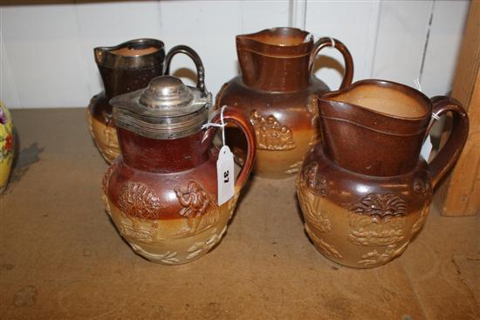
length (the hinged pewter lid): 9 cm
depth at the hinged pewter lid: 59 cm
